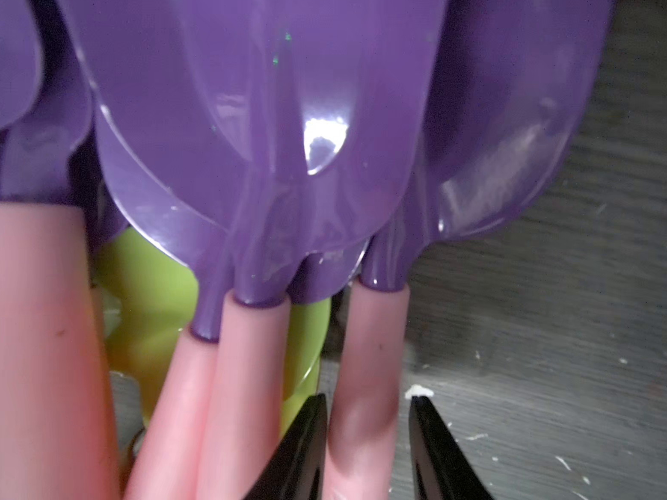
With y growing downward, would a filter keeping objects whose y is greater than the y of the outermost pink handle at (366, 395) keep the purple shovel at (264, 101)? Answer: no
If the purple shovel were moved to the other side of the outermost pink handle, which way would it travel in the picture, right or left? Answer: right
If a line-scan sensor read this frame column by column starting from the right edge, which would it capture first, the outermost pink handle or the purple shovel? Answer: the outermost pink handle
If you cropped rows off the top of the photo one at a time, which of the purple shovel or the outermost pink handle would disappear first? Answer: the purple shovel
